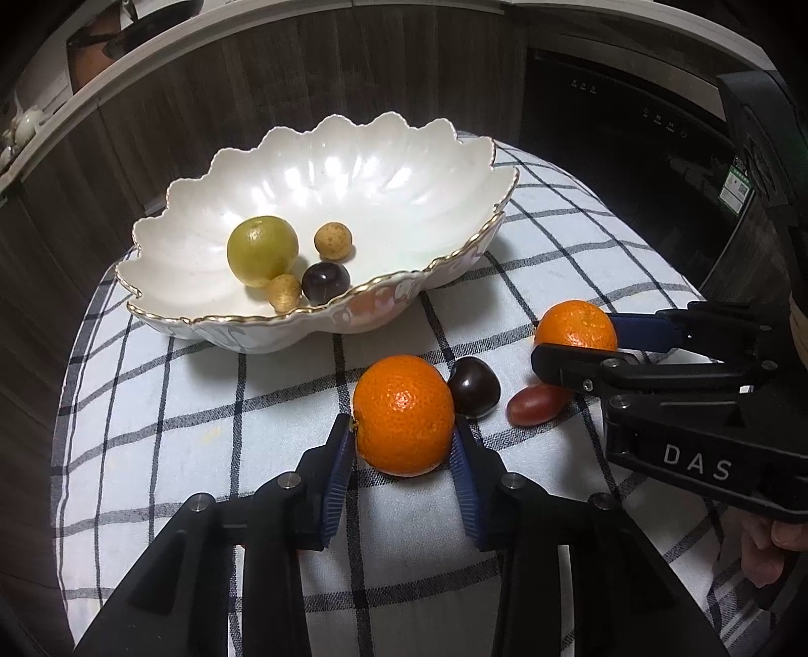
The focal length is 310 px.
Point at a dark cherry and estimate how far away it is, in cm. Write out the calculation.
Location: (473, 387)
Edges: (466, 357), (483, 418)
Apparent span = √((483 − 466)² + (418 − 357)²) = 63 px
True span ≈ 2.8 cm
Depth = focal length × true span ÷ apparent span = 310 × 2.8 ÷ 63 = 13.8 cm
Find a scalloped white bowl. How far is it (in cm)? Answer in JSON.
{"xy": [384, 167], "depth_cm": 26.0}
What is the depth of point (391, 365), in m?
0.112
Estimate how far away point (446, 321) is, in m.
0.176
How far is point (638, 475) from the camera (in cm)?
10.8
